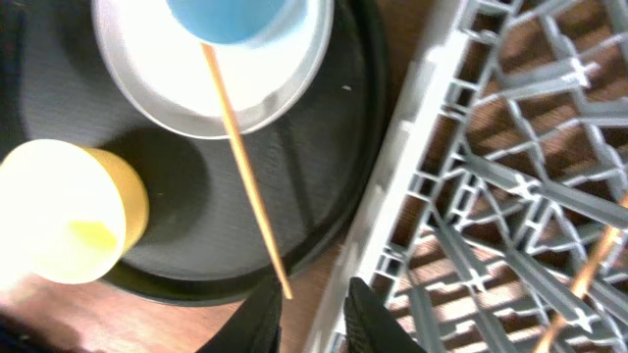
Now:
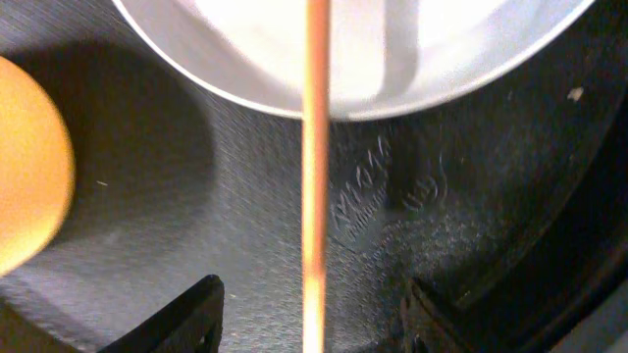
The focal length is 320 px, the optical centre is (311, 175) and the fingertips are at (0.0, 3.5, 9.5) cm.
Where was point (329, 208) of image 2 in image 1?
[260, 172]
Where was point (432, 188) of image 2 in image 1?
[302, 147]
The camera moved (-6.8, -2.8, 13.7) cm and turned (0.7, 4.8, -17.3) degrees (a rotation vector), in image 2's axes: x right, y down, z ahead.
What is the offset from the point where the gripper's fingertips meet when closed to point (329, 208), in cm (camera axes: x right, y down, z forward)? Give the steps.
In image 1: (260, 172)
Lens distortion: small
With the camera's turn undone = (260, 172) rotated by (-0.7, -4.8, 17.3) degrees = (235, 156)
Disparity in x = 235 - 329 = -94 px
Pixels from centre = 235 - 311 = -76 px
Depth = (focal length · move right - pixels from centre · move ahead) / disparity = (320 · (-6.8) - (-76) · 13.7) / (-94) = (-2176 - (-1041.2)) / (-94) = -1134.8 / (-94) = 12.1 cm
Right of the camera = (x - centre x) · depth / focal length = (329 - 311) · 12.1 / 320 = 0.7 cm
Down from the camera = (y - centre y) · depth / focal length = (208 - 175) · 12.1 / 320 = 1.2 cm
Offset = (right, down, depth) - fingertips = (0.7, 1.2, 12.1) - (0.0, 3.5, 9.5) = (0.7, -2.3, 2.6) cm
If I closed now, would that point be between the fingertips? no
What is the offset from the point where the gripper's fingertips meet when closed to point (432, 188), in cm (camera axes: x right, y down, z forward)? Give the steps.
In image 1: (302, 147)
Lens distortion: small
With the camera's turn undone = (302, 147) rotated by (-0.7, -4.8, 17.3) degrees = (284, 145)
Disparity in x = 284 - 432 = -148 px
Pixels from centre = 284 - 311 = -27 px
Depth = (focal length · move right - pixels from centre · move ahead) / disparity = (320 · (-6.8) - (-27) · 13.7) / (-148) = (-2176 - (-369.9)) / (-148) = -1806.1 / (-148) = 12.2 cm
Right of the camera = (x - centre x) · depth / focal length = (432 - 311) · 12.2 / 320 = 4.6 cm
Down from the camera = (y - centre y) · depth / focal length = (188 - 175) · 12.2 / 320 = 0.5 cm
Offset = (right, down, depth) - fingertips = (4.6, 0.5, 12.2) - (0.0, 3.5, 9.5) = (4.6, -3.0, 2.7) cm
If I closed now, would that point be between the fingertips? no
